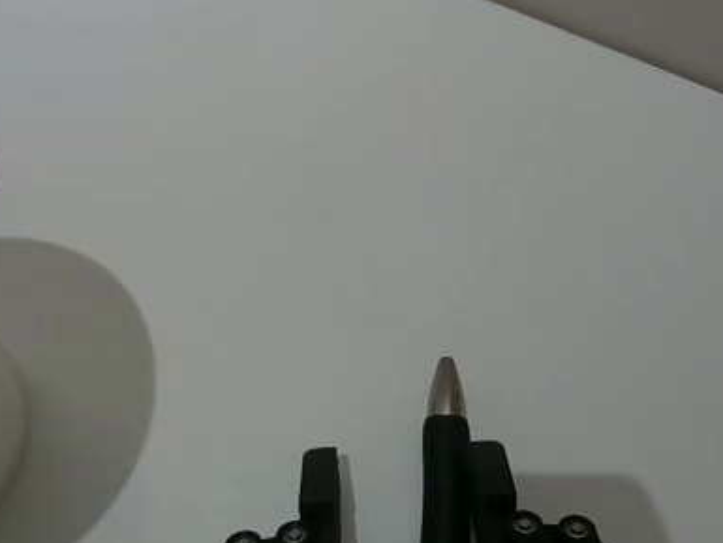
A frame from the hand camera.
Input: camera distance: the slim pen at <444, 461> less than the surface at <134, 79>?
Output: Yes.
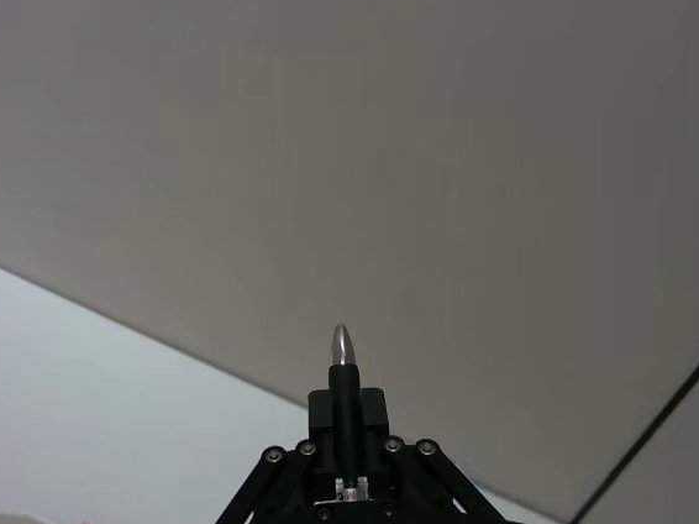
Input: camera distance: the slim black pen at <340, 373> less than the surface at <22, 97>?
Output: Yes.
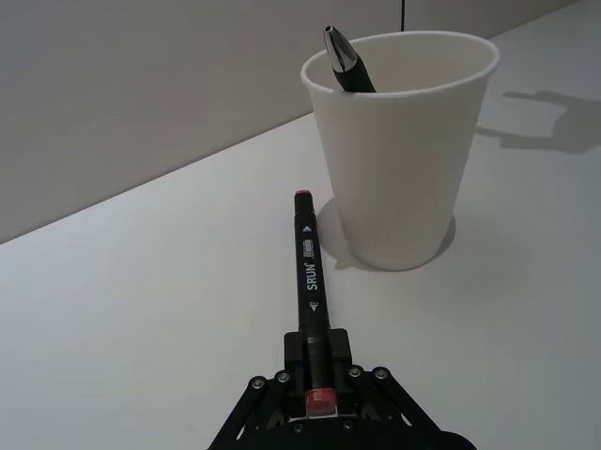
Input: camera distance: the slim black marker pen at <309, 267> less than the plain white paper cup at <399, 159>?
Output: No.
